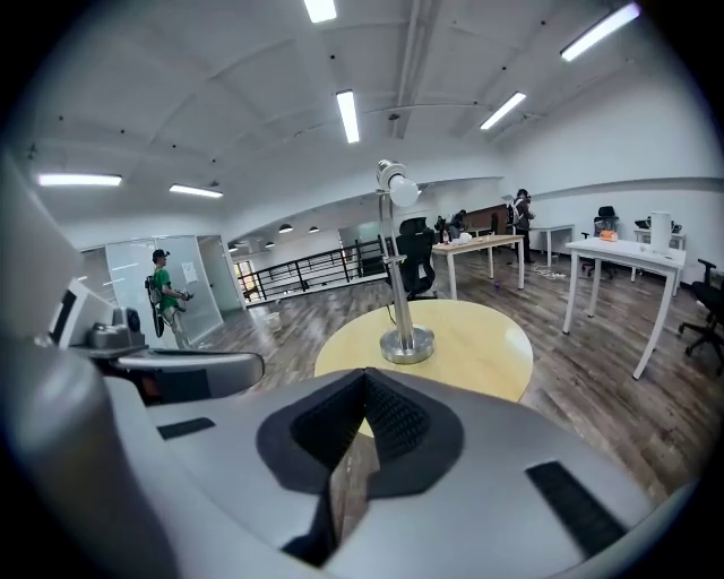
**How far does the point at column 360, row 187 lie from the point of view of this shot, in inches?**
Around 147.2 inches.

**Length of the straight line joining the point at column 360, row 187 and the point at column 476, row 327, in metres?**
Roughly 4.135 metres in a straight line.

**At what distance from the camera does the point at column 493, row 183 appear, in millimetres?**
Roughly 3792 millimetres.

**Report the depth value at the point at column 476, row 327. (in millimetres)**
Its depth is about 442 millimetres.

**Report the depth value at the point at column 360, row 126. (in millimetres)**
Around 2871 millimetres.

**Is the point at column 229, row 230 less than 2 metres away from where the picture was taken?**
nope

